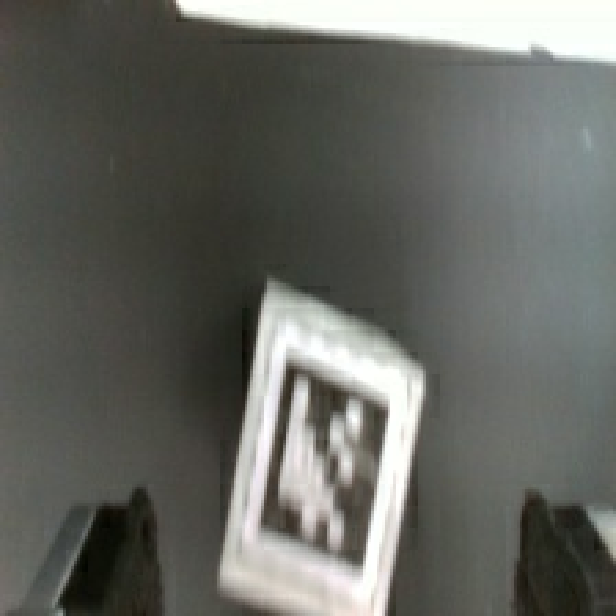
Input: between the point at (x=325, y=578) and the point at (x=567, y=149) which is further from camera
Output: The point at (x=567, y=149).
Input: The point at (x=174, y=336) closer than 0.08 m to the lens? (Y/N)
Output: N
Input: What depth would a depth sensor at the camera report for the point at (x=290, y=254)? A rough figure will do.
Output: The point at (x=290, y=254) sits about 0.11 m away.
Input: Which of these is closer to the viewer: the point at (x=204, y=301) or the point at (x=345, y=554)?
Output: The point at (x=345, y=554), by the look of it.
